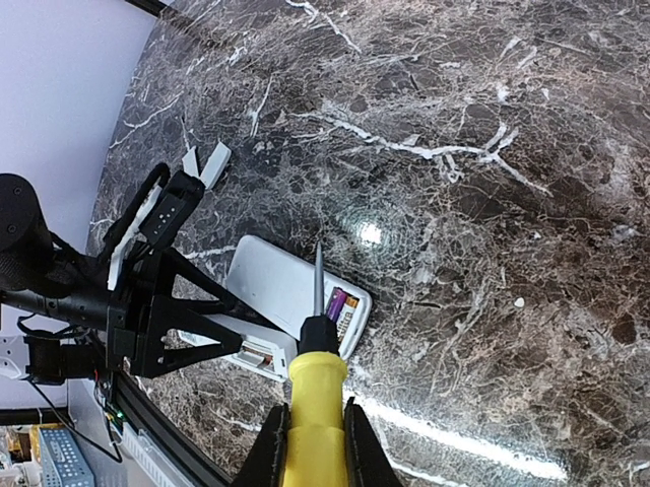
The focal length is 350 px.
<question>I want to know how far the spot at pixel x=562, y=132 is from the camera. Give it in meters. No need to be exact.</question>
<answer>0.17 meters</answer>
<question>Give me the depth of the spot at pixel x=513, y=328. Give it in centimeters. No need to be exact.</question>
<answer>18 centimeters</answer>
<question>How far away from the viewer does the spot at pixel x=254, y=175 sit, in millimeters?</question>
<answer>327 millimeters</answer>
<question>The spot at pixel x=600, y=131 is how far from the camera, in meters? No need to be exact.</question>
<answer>0.16 meters</answer>
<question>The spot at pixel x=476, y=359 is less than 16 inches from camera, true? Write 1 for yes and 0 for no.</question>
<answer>1</answer>
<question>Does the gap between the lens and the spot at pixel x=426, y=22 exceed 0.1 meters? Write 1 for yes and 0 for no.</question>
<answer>1</answer>
